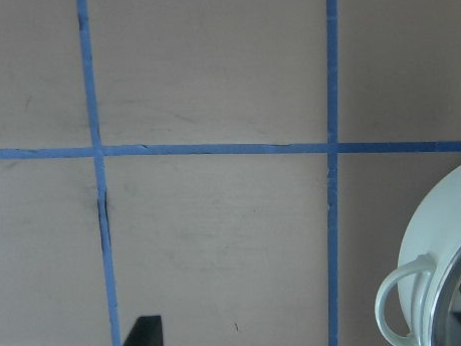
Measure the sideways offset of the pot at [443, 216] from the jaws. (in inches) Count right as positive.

+5.0

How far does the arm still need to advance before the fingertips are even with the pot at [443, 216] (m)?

0.201

